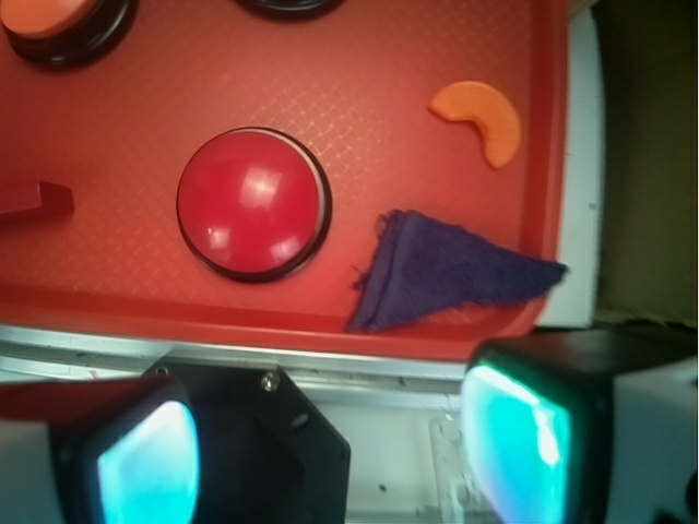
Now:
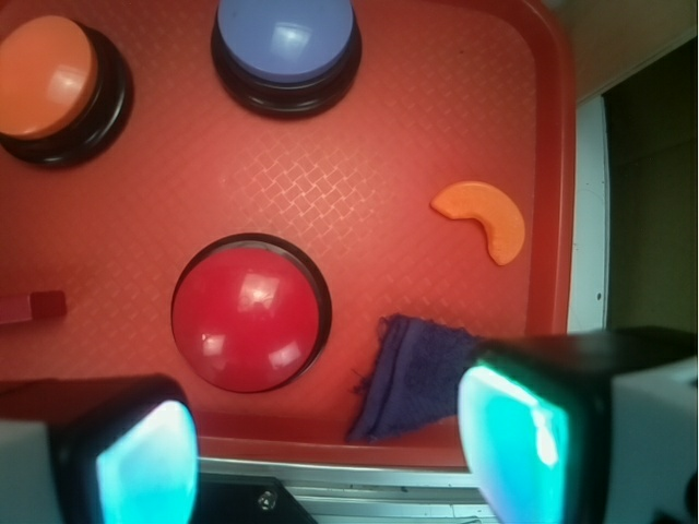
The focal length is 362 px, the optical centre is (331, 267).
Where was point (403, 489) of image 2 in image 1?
[401, 380]
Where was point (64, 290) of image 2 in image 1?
[72, 188]
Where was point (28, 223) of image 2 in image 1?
[36, 124]
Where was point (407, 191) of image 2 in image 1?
[406, 93]
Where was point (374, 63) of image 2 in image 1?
out of view
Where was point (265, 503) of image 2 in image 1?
[268, 385]
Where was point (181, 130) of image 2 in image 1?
[185, 31]
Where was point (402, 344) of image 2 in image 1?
[400, 236]
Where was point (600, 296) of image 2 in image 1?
[592, 206]
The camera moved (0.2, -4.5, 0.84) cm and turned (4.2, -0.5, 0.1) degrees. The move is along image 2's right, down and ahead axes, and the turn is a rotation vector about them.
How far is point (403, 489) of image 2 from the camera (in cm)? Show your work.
In image 1: (401, 380)
Lens distortion: too large to triangulate
Depth by eye ≈ 20.4 cm
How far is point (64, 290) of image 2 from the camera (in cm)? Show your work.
In image 1: (72, 188)
Lens distortion: too large to triangulate
Depth by eye ≈ 20.0 cm
